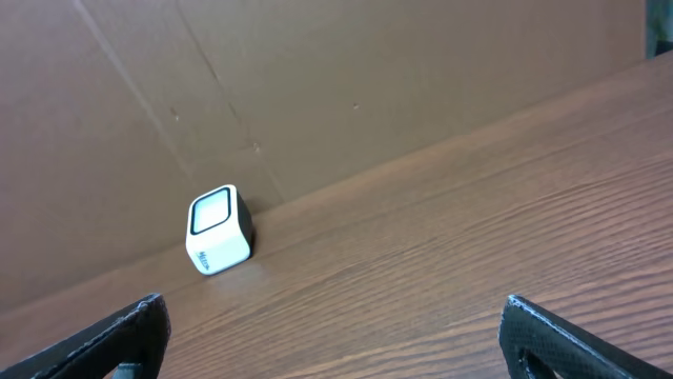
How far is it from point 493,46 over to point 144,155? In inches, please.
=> 25.1 inches.
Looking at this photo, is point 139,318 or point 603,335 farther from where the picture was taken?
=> Point 603,335.
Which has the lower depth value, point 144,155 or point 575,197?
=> Point 575,197.
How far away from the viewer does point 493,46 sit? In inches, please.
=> 21.6 inches.
